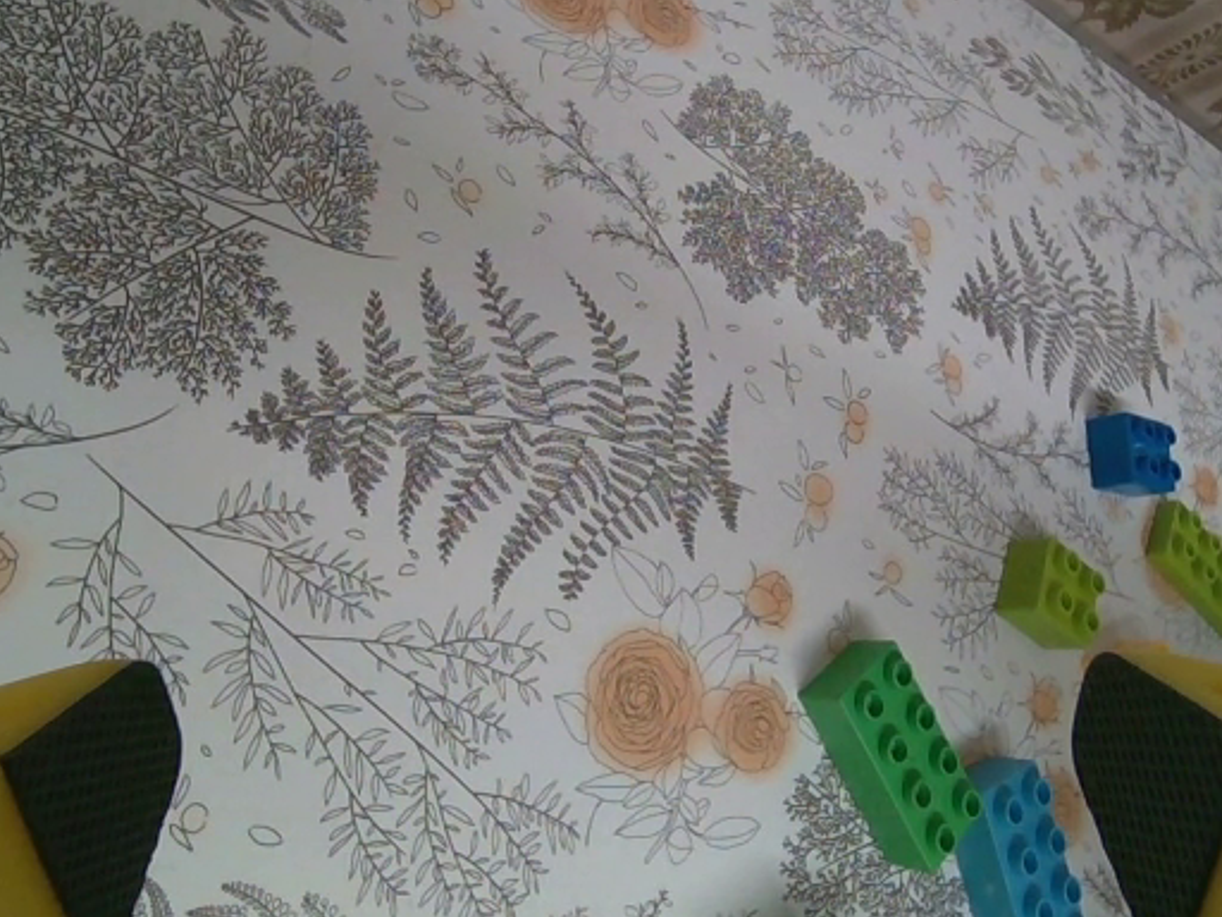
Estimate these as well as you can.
### If a robot asked for the item further right, in the camera's view, chose wrongly, which did it take, the lime-green studded brick at <1187, 555> or the green toy block at <891, 753>?
the green toy block

### Sweeping across the image from its right edge, which of the lime-green studded brick at <1187, 555> or the green toy block at <891, 753> would the gripper draw level with first?
the lime-green studded brick

### If objects in the photo were listed from top to bottom, which of the lime-green studded brick at <1187, 555> or the green toy block at <891, 753> would come earlier?
the lime-green studded brick

